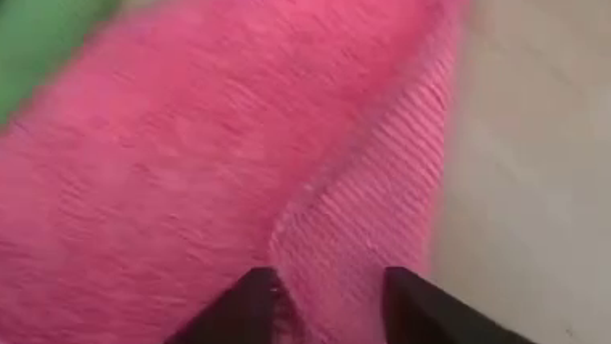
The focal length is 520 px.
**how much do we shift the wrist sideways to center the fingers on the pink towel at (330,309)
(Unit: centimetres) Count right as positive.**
-0.1

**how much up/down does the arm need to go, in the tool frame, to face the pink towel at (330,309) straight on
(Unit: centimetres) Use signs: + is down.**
+0.7

